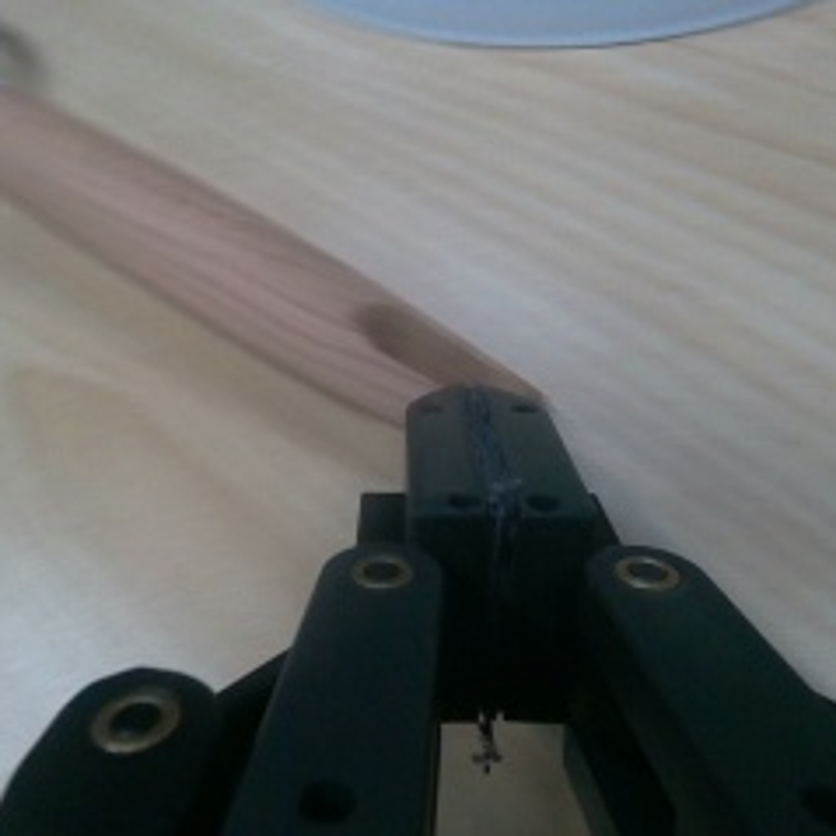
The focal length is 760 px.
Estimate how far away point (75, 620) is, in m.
0.113
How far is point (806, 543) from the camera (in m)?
0.104
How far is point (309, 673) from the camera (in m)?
0.060
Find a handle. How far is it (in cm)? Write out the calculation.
Position in the image: (201, 250)
Edges: (198, 315), (257, 215)
Size in the image = √((257 − 198)² + (315 − 215)²) = 116 px
Actual size ≈ 1.9 cm
Distance from the camera = focal length × actual size / size in the image = 760 × 1.9 / 116 = 12.4 cm
